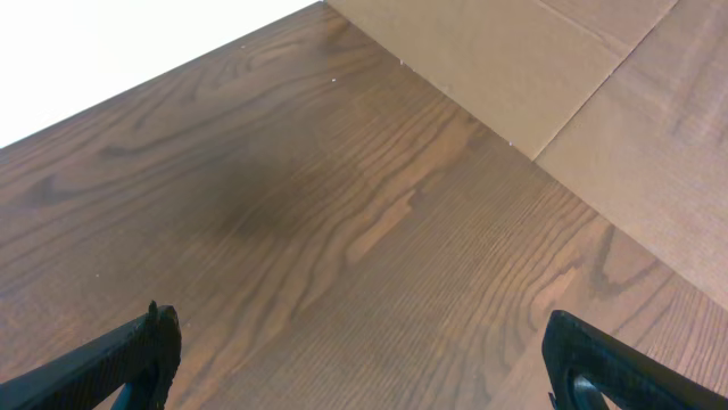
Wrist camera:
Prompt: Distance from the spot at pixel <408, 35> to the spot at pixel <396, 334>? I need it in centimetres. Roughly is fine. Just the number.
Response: 39

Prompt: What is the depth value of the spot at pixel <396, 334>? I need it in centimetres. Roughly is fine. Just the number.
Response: 36

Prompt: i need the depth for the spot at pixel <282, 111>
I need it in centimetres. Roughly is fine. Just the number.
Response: 47

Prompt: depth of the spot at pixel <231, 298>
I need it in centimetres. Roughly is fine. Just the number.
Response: 35

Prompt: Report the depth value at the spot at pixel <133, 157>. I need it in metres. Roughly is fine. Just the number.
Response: 0.41

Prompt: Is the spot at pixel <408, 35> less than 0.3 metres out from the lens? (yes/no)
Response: no

